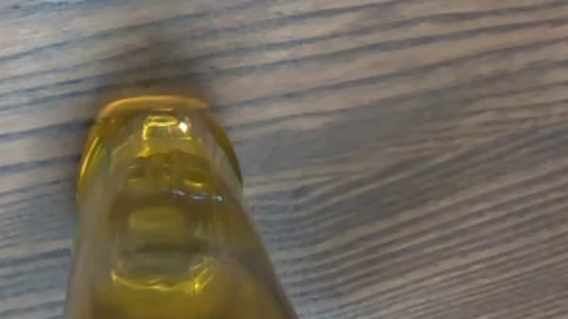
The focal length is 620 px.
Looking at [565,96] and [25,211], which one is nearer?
[25,211]

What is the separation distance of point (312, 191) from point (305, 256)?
0.071 ft

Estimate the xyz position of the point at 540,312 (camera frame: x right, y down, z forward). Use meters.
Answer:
(0.085, 0.052, 0.226)

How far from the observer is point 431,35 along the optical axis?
0.197 m

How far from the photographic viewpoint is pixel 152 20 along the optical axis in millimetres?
176

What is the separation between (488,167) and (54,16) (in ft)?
0.467

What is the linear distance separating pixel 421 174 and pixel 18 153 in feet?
0.410

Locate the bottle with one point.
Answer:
(163, 285)

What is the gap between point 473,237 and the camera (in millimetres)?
214

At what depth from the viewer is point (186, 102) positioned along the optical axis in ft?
0.600

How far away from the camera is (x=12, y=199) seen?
177mm

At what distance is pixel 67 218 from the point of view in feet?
0.599

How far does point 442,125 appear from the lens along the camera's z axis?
20.4cm

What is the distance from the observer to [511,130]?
0.209 meters

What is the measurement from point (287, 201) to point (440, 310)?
0.066 meters

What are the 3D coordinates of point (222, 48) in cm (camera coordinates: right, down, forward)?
(-1.9, -3.3, 18.3)

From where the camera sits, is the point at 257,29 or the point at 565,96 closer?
the point at 257,29
